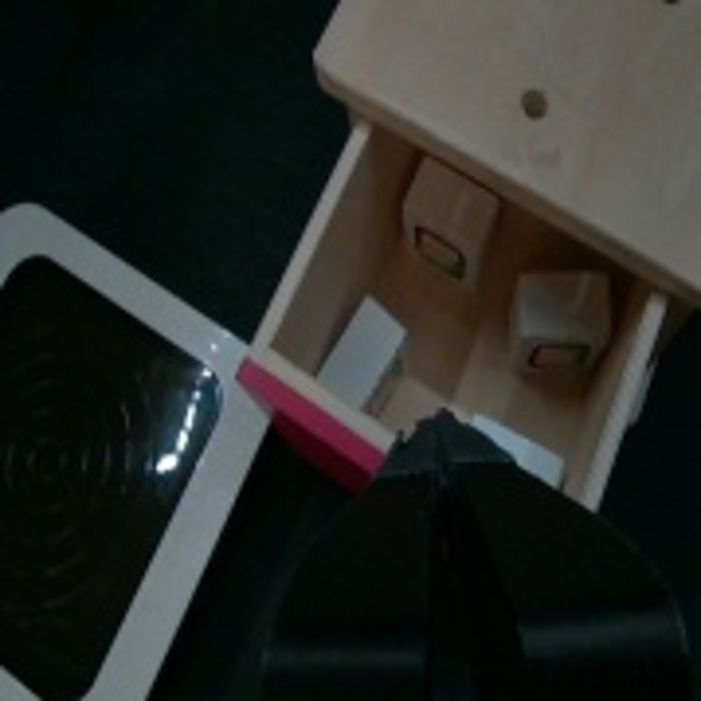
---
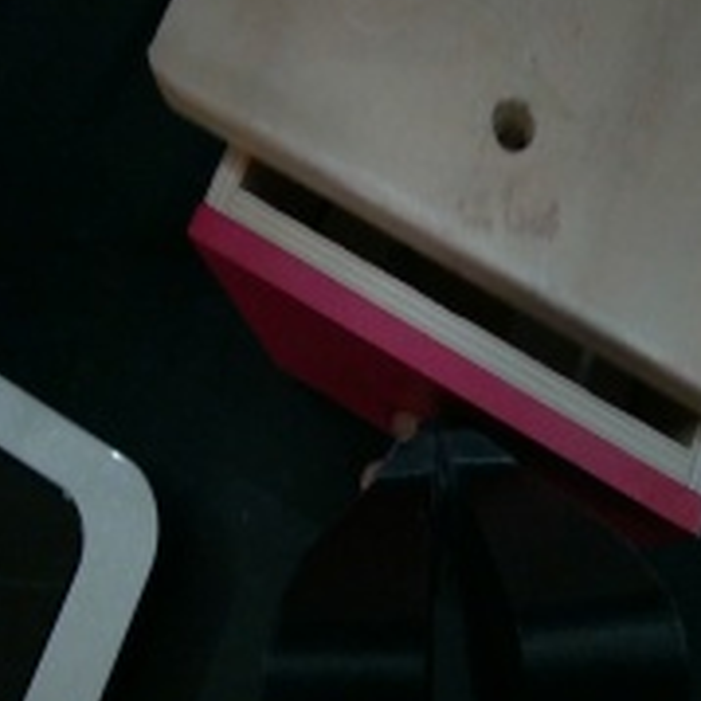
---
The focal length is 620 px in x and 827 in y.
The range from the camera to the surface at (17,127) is 225 mm.
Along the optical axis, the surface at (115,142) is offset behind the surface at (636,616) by 149 mm.
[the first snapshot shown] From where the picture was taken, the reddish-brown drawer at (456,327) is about 272 mm away.
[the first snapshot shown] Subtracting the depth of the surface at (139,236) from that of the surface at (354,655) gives -223 mm.
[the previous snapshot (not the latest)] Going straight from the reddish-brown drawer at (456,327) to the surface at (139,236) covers 149 mm.
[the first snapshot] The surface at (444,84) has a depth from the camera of 190 mm.
